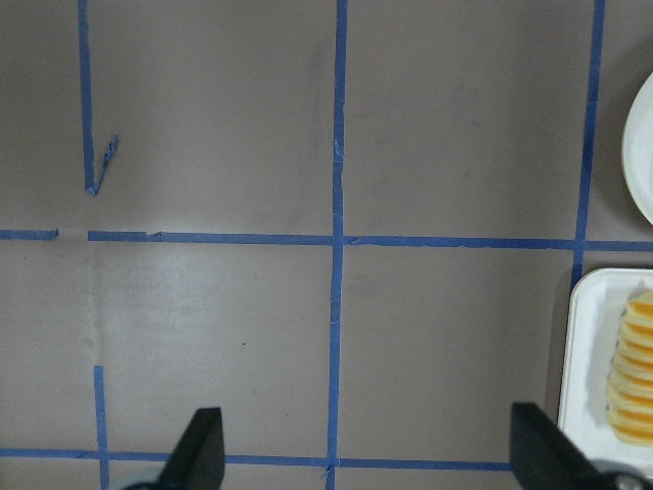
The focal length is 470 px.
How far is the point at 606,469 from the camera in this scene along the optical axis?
499 mm

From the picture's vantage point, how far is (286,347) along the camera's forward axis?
1.602ft

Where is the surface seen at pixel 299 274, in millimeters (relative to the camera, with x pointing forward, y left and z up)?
(476, 34, -33)

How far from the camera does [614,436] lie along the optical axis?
1.619ft

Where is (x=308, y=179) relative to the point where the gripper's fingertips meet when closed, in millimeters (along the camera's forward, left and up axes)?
(303, 34, 122)

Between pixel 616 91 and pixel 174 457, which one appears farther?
pixel 616 91

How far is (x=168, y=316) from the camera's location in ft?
1.590

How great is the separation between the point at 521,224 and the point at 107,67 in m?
0.429

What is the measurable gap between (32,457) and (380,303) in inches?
16.42

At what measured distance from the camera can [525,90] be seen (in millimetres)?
446

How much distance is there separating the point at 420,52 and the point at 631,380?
372mm

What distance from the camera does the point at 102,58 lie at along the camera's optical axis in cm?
44.8

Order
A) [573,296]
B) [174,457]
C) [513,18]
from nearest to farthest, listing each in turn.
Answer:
1. [174,457]
2. [513,18]
3. [573,296]

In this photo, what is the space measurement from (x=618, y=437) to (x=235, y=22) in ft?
1.801

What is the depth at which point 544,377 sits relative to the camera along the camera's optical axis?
48.8 centimetres

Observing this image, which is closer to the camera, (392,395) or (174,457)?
(174,457)

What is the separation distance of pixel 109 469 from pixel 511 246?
0.489 metres

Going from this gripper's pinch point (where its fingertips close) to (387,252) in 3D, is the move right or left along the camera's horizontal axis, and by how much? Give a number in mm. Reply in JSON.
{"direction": "right", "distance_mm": 44}

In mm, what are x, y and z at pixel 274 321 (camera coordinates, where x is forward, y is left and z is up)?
(484, 59, -81)

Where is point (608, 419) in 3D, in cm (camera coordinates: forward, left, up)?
(47.2, -27.7, -17.8)

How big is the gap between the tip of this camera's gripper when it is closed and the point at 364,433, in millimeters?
371

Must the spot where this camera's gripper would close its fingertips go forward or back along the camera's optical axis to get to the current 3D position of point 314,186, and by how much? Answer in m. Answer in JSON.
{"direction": "forward", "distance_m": 0.303}

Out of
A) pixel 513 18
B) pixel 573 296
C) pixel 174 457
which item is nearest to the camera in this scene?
pixel 174 457

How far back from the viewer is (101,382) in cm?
49.6

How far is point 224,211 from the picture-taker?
46.8 centimetres

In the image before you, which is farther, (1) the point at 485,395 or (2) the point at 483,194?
(1) the point at 485,395

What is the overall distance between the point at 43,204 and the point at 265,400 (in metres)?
0.301
